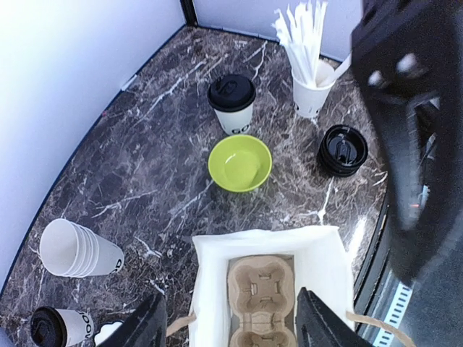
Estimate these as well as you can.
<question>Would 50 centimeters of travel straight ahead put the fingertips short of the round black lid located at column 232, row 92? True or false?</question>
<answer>false</answer>
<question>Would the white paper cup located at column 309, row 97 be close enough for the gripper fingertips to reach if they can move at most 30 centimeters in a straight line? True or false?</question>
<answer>false</answer>
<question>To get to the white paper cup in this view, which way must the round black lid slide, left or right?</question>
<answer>right</answer>
